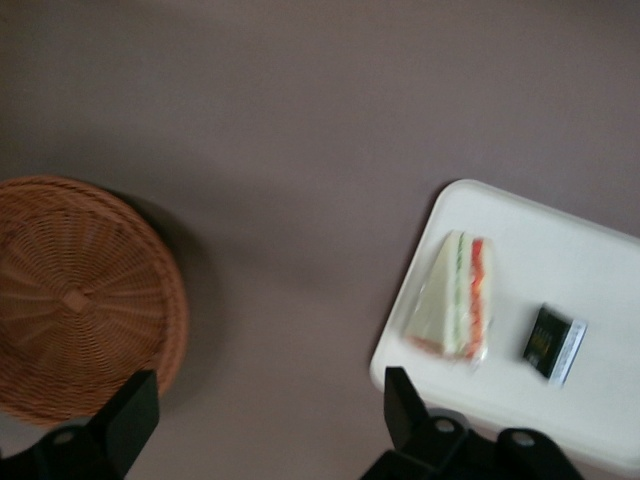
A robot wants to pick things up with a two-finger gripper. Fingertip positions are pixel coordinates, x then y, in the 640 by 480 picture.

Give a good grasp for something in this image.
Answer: [[525, 371], [562, 304]]

